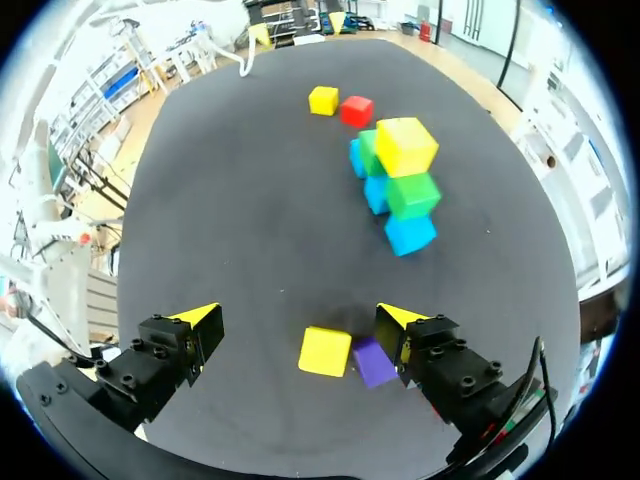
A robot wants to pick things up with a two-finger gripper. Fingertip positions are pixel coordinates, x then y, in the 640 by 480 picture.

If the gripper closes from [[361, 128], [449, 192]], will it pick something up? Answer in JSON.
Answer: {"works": true}

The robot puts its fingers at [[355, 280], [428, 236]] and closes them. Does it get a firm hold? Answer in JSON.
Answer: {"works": false, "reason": "misses"}

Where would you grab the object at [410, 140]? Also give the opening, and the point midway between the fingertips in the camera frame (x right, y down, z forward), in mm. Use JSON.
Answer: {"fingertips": [[355, 151], [441, 178]], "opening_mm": 68, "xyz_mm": [67, -50, 136]}

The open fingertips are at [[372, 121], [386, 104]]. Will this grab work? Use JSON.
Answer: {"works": false, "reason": "finger_hits_object"}

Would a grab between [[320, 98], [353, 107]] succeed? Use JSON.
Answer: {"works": false, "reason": "finger_hits_object"}

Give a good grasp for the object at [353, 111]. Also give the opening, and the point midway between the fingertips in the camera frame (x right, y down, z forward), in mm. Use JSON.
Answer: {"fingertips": [[339, 109], [376, 121]], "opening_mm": 52, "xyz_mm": [66, -152, 238]}

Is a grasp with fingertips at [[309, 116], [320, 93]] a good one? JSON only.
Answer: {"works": true}

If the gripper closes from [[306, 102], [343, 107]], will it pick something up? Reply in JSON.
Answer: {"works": true}

